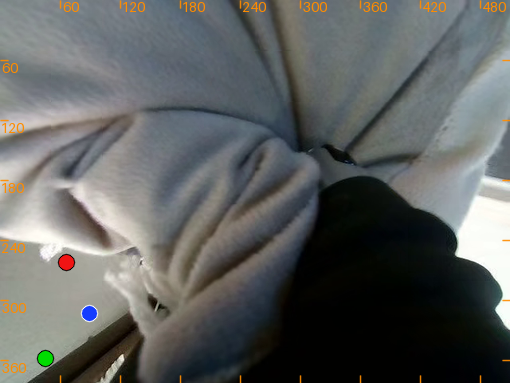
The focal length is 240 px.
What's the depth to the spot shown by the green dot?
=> 927 millimetres
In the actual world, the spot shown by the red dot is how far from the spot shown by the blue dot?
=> 324 millimetres
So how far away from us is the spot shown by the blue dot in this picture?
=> 1100 millimetres
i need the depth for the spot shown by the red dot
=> 931 millimetres
